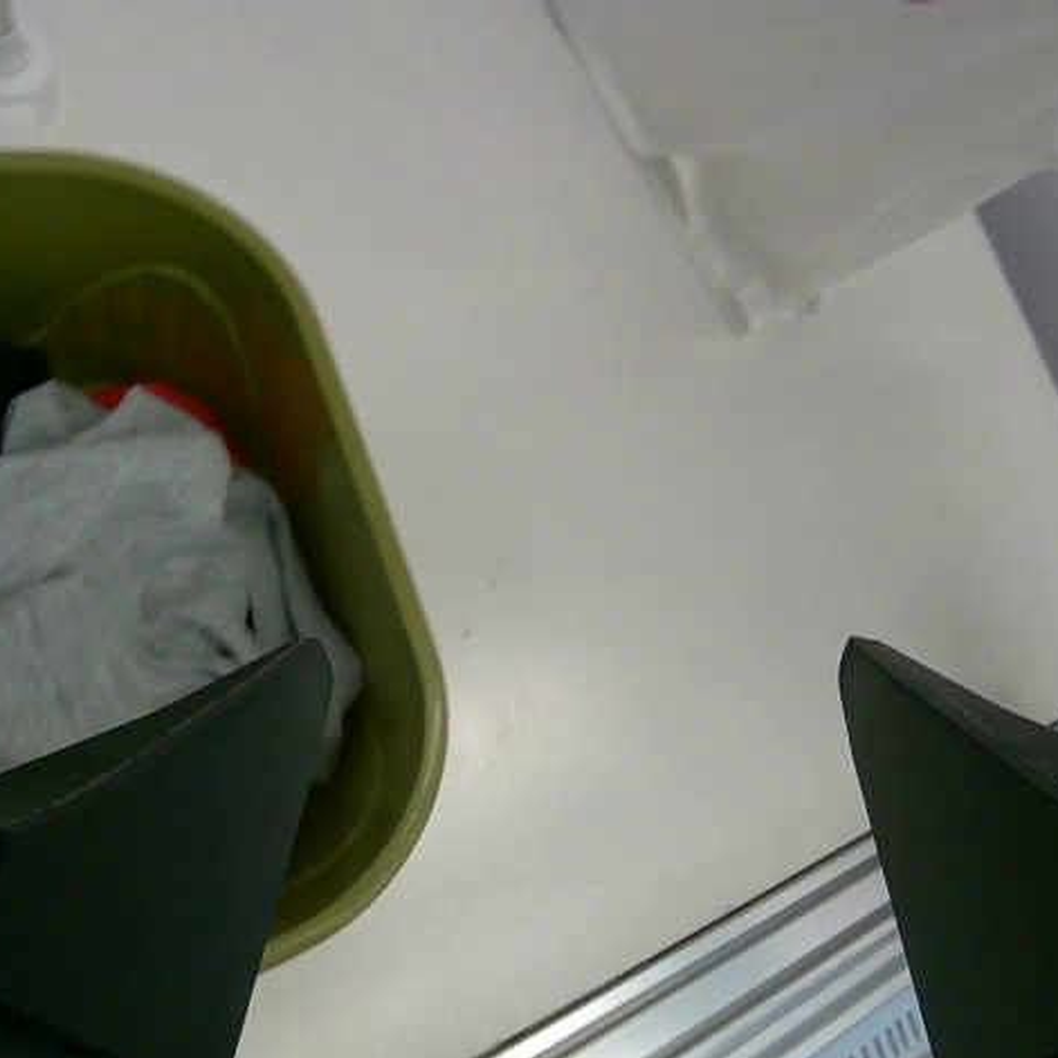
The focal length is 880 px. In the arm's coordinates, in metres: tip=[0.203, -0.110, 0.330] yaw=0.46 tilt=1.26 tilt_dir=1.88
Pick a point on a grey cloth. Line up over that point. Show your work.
Grey cloth: pixel (70, 582)
Spot straight below the gripper: (303, 787)
Offset right in the image ≈ -0.095 m
Offset up in the image ≈ 0.043 m
Image right, in the arm's axes = (cos(yaw), sin(yaw)) = (cos(0.46), sin(0.46)) = (0.896, 0.444)
Image up, in the arm's axes = (-sin(yaw), cos(yaw)) = (-0.444, 0.896)
Move = offset right · image right + offset up · image up = -0.095 · (0.896, 0.444) + 0.043 · (-0.444, 0.896) = (-0.104, -0.004) m
Target = tip + move = (0.203, -0.110) + (-0.104, -0.004) = (0.099, -0.114) m
Distance to move = √((-0.104)² + (-0.004)²) = 0.104 m
Lined up before moving (within 0.02 m)? 0.104 ≥ 0.02, so no
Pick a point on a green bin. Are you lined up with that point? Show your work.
Green bin: pixel (95, 259)
Spot straight below the gripper: (303, 787)
Offset right in the image ≈ -0.114 m
Offset up in the image ≈ 0.182 m
Image right, in the arm's axes = (cos(yaw), sin(yaw)) = (cos(0.46), sin(0.46)) = (0.896, 0.444)
Image up, in the arm's axes = (-sin(yaw), cos(yaw)) = (-0.444, 0.896)
Move = offset right · image right + offset up · image up = -0.114 · (0.896, 0.444) + 0.182 · (-0.444, 0.896) = (-0.183, 0.112) m
Target = tip + move = (0.203, -0.110) + (-0.183, 0.112) = (0.020, 0.002) m
Distance to move = √((-0.183)² + 0.112²) = 0.215 m
Lined up (within 0.02 m)? 0.215 ≥ 0.02, so no
